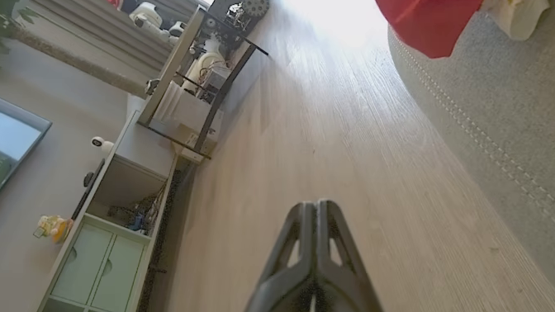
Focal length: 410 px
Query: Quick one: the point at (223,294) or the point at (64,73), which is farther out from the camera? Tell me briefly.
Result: The point at (64,73) is more distant.
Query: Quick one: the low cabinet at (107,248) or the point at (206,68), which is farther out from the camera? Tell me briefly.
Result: The point at (206,68) is more distant.
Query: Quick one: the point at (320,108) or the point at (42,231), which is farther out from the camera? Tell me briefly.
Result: The point at (42,231) is more distant.
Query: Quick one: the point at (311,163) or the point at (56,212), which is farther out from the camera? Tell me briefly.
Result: The point at (56,212) is more distant.
